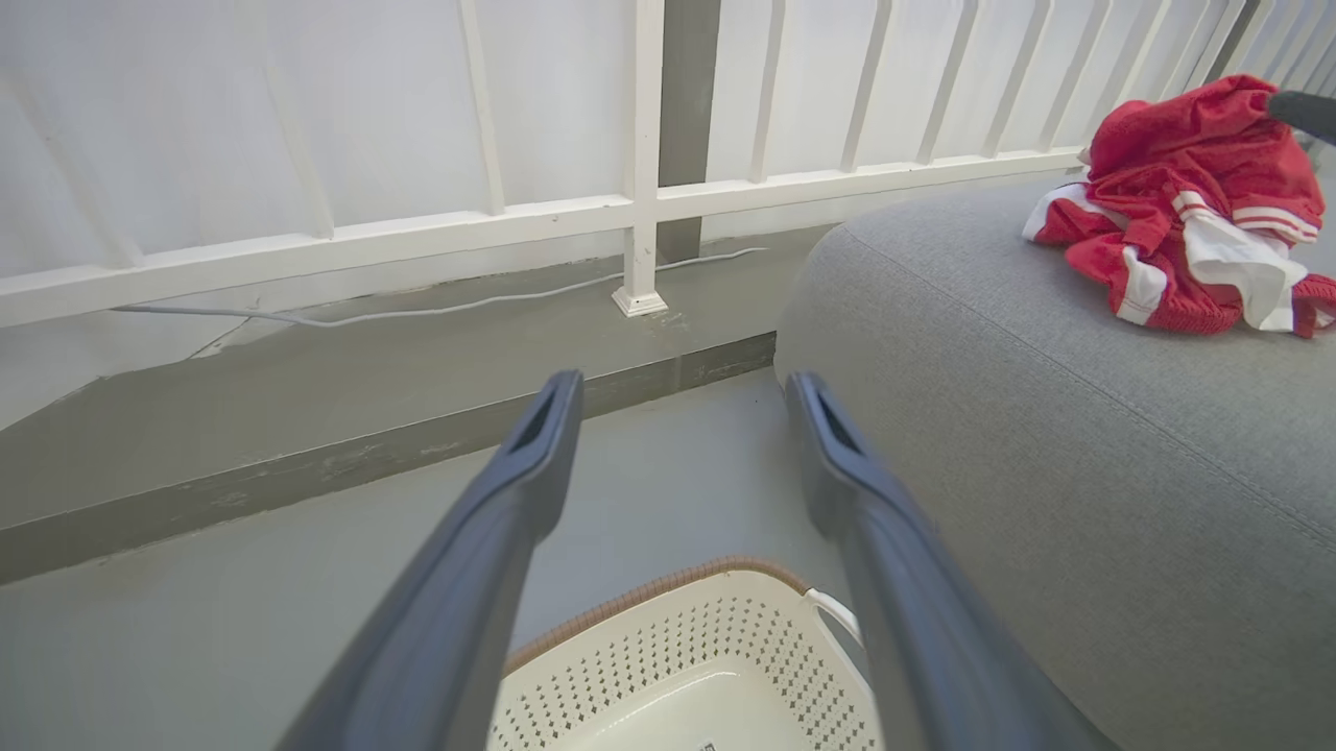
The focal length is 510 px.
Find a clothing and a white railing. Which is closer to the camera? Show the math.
Clothing: pixel (1190, 215), depth: about 33.8 cm
White railing: pixel (405, 238), depth: about 59.6 cm
Depths: 33.8 < 59.6
Closer to the camera: clothing
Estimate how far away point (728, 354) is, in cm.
77.0
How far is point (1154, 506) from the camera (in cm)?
30.9
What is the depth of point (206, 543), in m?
0.538
